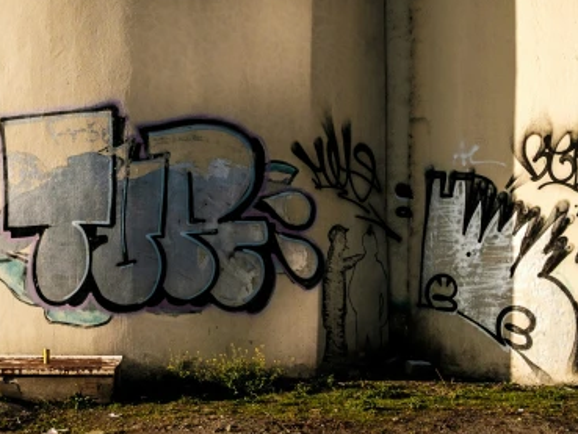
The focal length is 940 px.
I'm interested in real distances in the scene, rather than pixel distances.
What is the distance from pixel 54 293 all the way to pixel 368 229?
10.3ft

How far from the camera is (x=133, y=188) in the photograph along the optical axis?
851cm

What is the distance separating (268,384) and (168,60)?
310cm

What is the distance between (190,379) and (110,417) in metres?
1.04

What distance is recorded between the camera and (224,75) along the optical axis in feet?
28.5

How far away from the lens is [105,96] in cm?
848

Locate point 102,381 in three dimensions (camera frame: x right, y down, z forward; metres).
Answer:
(-1.60, 1.41, 7.96)

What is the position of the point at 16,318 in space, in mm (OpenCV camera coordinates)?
(-2524, 943, 8562)

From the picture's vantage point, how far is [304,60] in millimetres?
8949

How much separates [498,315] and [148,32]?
4.21 meters

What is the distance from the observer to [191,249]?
8.57 meters

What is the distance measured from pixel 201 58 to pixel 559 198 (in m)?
3.51

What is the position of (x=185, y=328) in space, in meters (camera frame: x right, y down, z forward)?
(-0.95, 1.02, 8.55)

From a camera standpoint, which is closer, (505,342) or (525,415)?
(525,415)

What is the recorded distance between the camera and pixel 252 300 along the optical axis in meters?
8.71

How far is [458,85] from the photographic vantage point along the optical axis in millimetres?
9275

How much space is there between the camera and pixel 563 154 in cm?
865

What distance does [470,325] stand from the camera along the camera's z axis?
30.0 feet

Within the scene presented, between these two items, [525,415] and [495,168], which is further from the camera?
[495,168]

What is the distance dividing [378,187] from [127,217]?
2624mm
